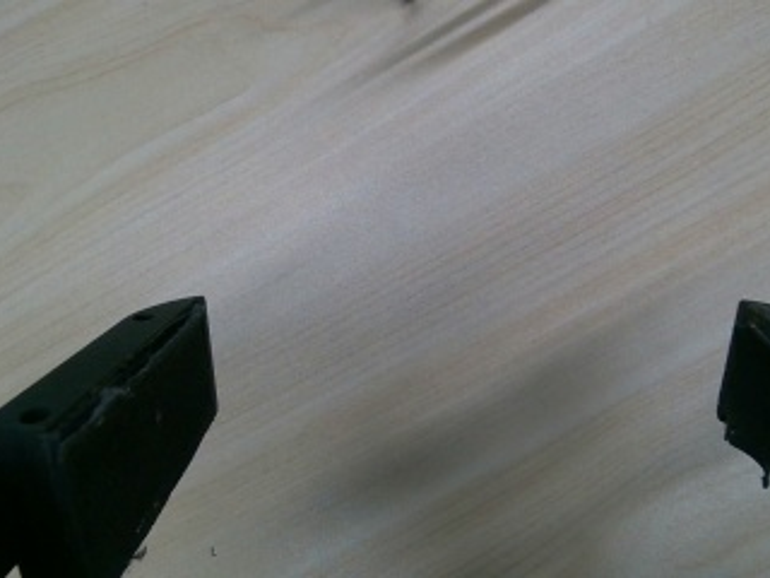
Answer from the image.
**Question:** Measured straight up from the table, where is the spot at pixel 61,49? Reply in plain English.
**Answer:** Relative to the table, the height of the spot at pixel 61,49 is 0.0 cm.

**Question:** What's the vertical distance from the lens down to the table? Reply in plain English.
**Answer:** The lens's height over the table is 13.6 cm.

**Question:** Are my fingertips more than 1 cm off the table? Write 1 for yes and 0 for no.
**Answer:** 1

